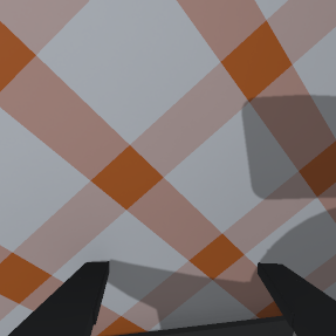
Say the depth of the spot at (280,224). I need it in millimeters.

124 mm

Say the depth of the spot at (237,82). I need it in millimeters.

93 mm

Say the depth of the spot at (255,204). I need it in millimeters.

116 mm

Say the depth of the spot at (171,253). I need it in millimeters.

116 mm

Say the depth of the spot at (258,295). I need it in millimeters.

139 mm

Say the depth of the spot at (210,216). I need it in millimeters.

113 mm

